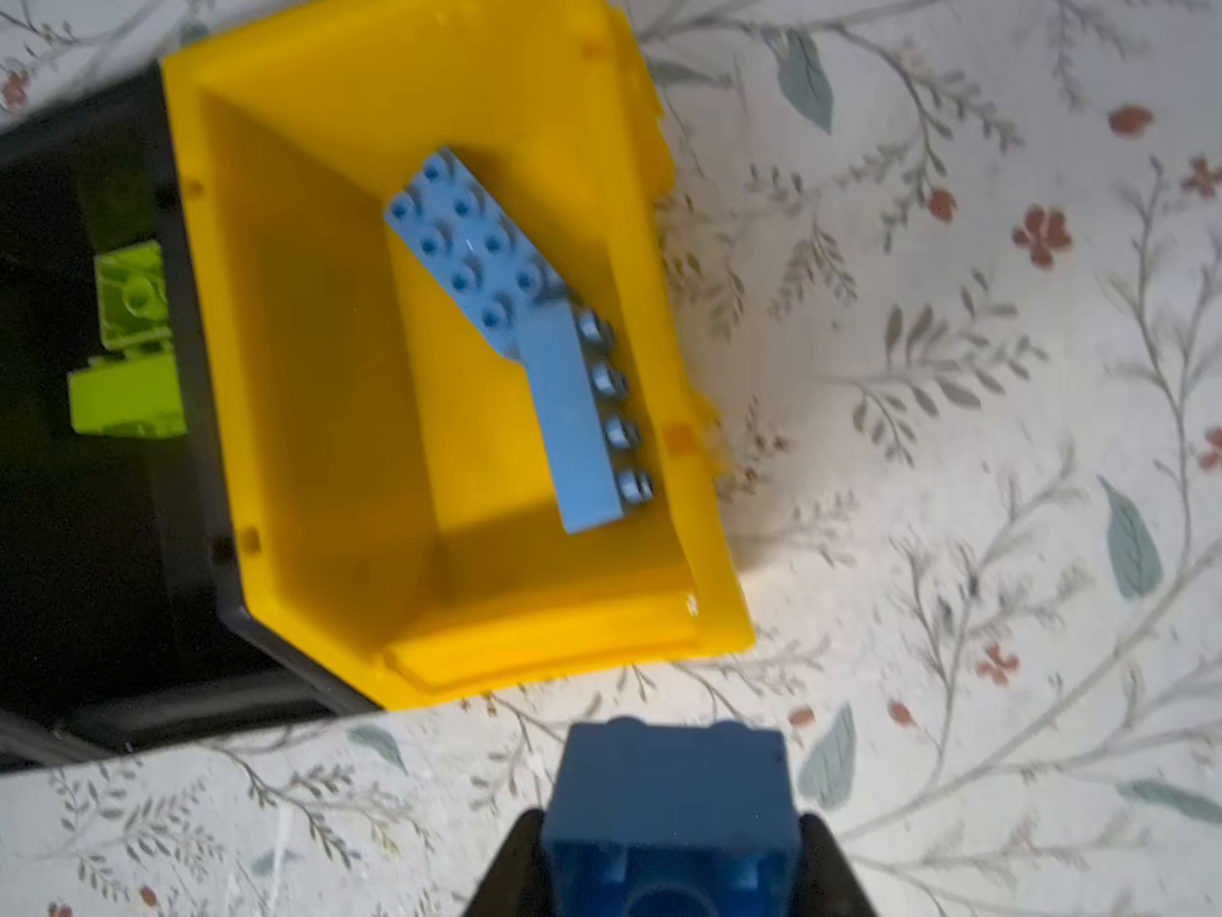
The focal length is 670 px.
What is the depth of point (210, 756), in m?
0.270
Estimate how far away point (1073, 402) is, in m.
0.206
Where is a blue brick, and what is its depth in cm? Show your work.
Position in the image: (672, 841)
Edge pixels: (556, 899), (789, 899)
Size in the image = 789 − 556 = 233 px
Real size ≈ 2.7 cm
Distance = focal length × real size ÷ size in the image = 670 × 2.7 ÷ 233 = 7.8 cm
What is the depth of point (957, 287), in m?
0.213
